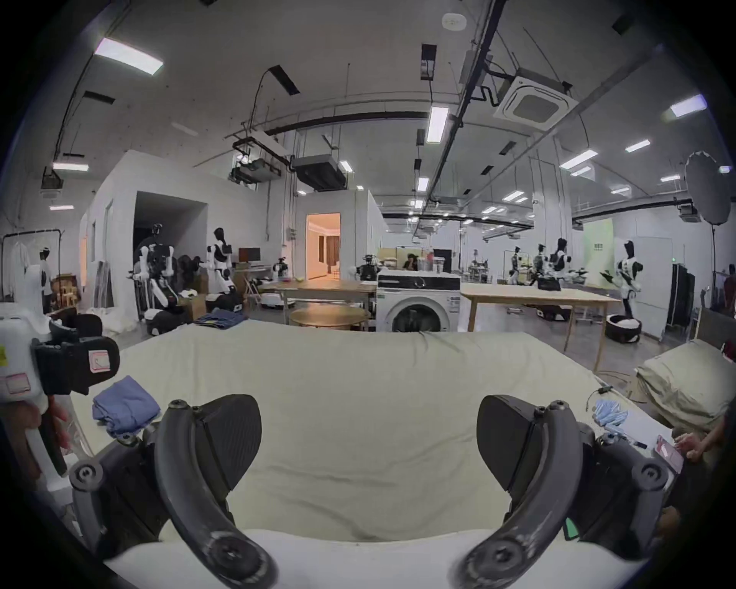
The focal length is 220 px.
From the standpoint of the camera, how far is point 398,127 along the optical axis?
5.461m

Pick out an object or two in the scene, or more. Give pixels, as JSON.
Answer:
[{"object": "pillow", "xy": [686, 382]}, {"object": "blue shirt", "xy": [124, 406]}]

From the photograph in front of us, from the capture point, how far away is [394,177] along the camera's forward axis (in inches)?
315.47

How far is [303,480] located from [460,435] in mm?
335

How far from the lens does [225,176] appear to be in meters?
4.710

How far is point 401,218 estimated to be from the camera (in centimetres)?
788.5

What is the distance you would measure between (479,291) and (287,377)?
139.8 cm

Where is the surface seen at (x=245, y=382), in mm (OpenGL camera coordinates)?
(-376, -271, -567)

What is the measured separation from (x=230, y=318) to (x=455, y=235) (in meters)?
8.009

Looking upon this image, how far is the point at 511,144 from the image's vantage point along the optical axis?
5166mm

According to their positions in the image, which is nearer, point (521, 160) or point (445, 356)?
point (445, 356)

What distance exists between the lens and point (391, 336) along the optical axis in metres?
1.069

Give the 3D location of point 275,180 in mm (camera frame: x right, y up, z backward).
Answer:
(-2811, 3467, -5632)

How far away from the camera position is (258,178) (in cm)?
521.4

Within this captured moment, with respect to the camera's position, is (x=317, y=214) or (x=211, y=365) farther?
(x=317, y=214)

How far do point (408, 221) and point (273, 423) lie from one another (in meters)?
8.268

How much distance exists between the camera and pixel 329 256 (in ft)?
22.743

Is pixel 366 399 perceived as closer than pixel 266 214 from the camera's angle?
Yes
